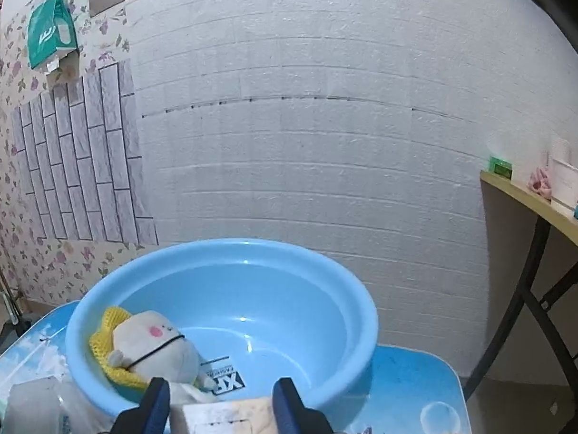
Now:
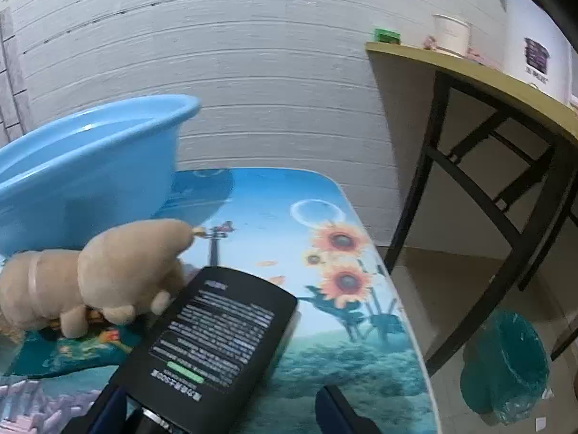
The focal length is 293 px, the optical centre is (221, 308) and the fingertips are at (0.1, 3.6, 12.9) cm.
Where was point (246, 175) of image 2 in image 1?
[382, 358]
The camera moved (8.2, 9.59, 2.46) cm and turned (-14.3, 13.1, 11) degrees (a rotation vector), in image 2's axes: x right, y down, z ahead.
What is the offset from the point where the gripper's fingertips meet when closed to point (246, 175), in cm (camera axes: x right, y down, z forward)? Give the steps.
Same point in image 1: (382, 358)
Lens distortion: too large to triangulate
Estimated depth ≈ 29.6 cm
Right of the camera ≈ 2.7 cm
Down from the camera ≈ -14.6 cm
From the fingertips = (right, down, depth) − fingertips = (2.7, -14.6, 29.6) − (0.1, 3.6, 12.9) = (2.6, -18.2, 16.7) cm
Between the fingers? no
